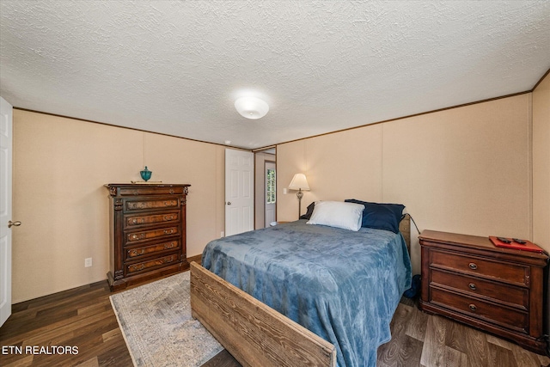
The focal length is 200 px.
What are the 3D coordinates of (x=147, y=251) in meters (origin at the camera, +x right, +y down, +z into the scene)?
(-1.78, 0.95, 2.77)

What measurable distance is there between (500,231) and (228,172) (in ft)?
13.3

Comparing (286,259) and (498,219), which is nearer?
(286,259)

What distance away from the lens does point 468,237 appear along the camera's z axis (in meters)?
2.07

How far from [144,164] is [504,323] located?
4579 mm

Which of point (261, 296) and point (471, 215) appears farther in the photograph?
point (471, 215)

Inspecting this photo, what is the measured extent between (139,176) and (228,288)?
263 cm

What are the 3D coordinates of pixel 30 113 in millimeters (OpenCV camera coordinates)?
(-2892, -833, 2352)

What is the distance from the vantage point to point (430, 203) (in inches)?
95.6

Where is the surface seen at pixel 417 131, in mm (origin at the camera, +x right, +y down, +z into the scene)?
(1809, -656, 2529)

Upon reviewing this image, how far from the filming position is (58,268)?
2.51 meters

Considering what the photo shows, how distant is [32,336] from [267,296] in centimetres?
219

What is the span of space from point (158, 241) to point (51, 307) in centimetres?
116

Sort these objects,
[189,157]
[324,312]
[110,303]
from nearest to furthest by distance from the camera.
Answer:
1. [324,312]
2. [110,303]
3. [189,157]

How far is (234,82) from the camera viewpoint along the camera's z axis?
173cm

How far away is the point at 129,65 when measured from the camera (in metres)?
1.47

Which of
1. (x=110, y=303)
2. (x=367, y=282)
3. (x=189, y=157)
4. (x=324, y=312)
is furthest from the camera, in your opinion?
(x=189, y=157)

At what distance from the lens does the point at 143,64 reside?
4.80ft

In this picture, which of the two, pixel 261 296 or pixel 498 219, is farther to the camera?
pixel 498 219

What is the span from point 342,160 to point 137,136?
10.8 feet

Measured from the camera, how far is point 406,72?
1586 mm

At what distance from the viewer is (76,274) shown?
2.63 metres

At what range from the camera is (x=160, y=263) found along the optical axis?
113 inches
